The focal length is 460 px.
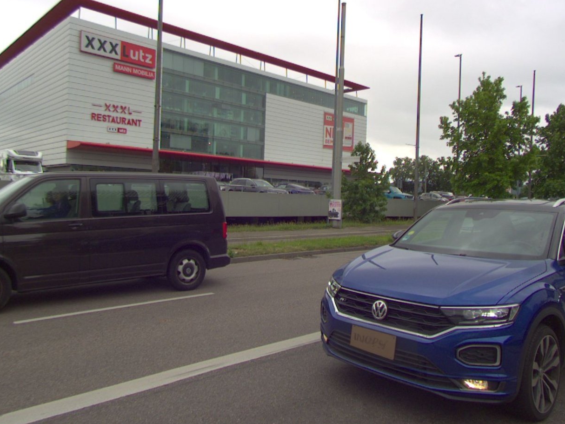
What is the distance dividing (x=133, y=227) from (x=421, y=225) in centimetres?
443

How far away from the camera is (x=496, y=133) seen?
108 feet

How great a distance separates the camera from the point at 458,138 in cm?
3409

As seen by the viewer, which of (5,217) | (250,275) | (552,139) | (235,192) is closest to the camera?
(5,217)

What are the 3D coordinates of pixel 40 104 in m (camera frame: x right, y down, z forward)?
(-41.15, -17.64, 76.38)

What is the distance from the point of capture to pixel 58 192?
6913 millimetres

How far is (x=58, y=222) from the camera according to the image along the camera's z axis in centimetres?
650

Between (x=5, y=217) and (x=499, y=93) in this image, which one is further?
(x=499, y=93)

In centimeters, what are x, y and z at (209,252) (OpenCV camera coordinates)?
(-128, 68, 806)

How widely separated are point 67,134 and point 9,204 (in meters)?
68.7

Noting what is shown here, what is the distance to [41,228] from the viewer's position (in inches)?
250

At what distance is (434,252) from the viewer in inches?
161

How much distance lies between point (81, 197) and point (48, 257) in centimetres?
95

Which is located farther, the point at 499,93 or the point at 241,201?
the point at 499,93

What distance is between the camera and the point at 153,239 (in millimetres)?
7343

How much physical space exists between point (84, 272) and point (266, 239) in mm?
8751

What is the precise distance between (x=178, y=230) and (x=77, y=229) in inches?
61.7

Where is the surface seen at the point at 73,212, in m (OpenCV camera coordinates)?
(-3.10, 0.01, 6.73)

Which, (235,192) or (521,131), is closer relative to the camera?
(235,192)

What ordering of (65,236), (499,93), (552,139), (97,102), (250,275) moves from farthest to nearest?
(97,102)
(552,139)
(499,93)
(250,275)
(65,236)

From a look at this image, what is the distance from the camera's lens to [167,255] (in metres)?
7.47

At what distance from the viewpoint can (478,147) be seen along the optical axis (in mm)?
33592

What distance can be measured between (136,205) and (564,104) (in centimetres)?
4839
